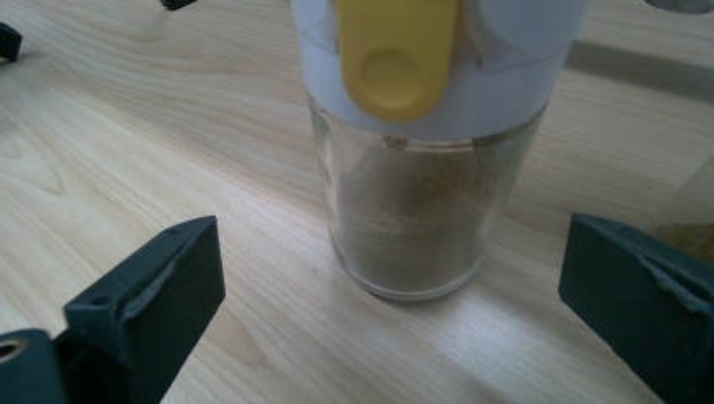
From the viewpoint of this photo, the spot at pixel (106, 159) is 197 millimeters away.
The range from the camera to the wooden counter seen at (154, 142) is 205 millimeters.
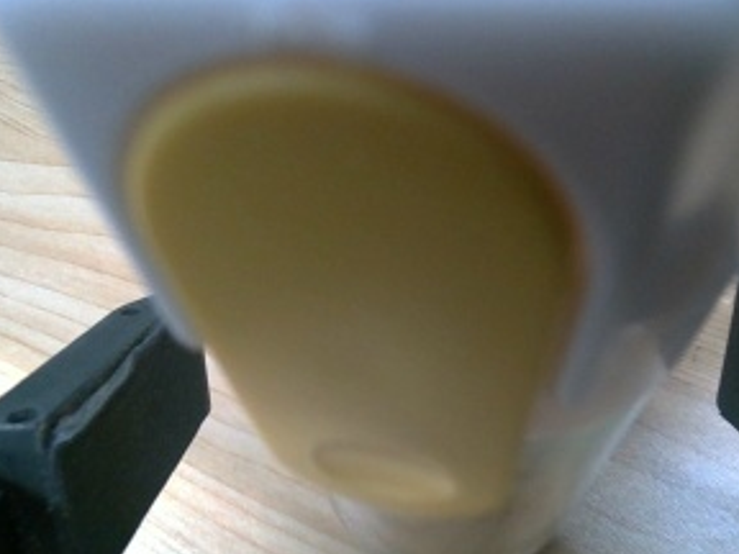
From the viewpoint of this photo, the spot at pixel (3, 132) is 242 millimeters away.
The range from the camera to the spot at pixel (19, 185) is 220 millimeters.
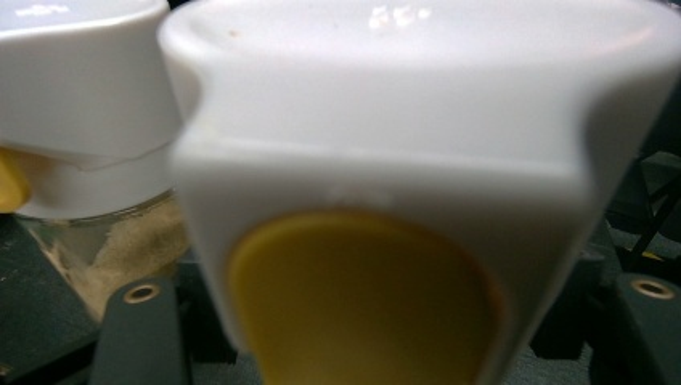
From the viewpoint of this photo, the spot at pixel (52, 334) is 342 millimeters away.
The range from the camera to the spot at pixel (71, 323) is 352 millimeters.
